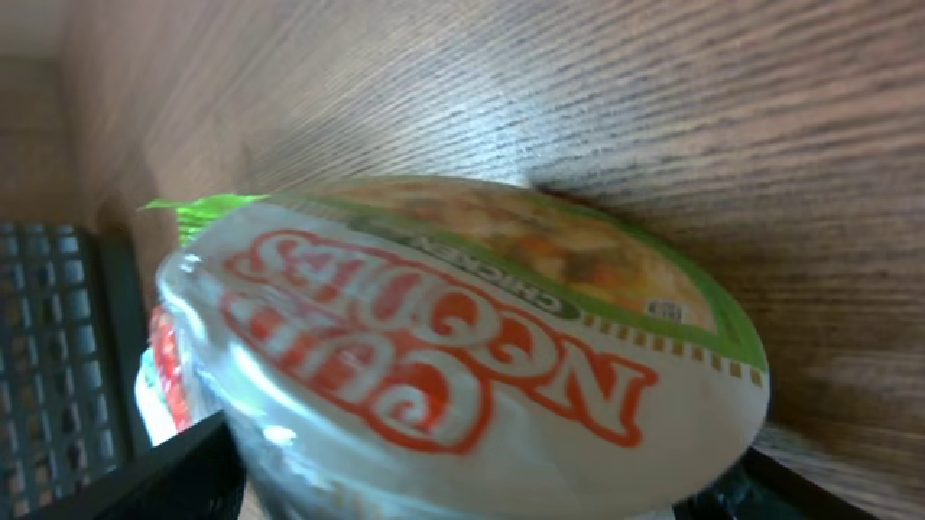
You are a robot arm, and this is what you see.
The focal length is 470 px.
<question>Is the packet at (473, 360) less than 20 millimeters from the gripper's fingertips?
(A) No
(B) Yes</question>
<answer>A</answer>
